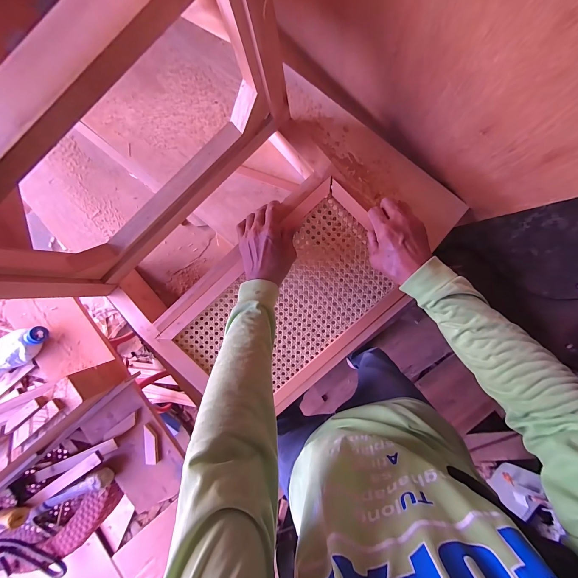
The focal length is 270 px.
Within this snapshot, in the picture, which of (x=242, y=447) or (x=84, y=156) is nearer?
(x=242, y=447)

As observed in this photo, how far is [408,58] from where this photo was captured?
36.6 cm

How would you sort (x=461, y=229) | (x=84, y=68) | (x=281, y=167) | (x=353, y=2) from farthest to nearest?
(x=461, y=229)
(x=281, y=167)
(x=353, y=2)
(x=84, y=68)

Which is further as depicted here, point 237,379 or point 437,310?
point 437,310

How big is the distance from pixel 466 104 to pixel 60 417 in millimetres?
753

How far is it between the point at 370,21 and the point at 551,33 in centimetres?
24.6

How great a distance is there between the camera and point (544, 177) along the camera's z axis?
34.3 cm

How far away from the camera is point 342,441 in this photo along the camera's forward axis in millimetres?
438

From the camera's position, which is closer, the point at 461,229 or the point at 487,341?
the point at 487,341

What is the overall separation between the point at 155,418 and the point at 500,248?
2.095m

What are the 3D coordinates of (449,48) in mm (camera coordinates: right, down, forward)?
(182, -273, 302)

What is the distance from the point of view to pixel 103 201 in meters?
0.640

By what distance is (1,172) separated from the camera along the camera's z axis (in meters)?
0.321

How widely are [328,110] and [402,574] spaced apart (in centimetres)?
72.1

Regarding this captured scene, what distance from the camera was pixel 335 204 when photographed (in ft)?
1.653

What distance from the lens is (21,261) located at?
0.372m

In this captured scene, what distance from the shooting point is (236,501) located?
25.2cm

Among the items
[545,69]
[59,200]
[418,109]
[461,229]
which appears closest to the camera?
[545,69]

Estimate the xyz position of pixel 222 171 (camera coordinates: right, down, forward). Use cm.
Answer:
(-12.0, -21.2, 47.9)

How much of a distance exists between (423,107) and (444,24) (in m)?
0.149

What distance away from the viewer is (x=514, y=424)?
0.348m

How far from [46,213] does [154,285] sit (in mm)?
329

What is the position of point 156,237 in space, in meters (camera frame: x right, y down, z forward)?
(-0.248, -0.097, 0.499)
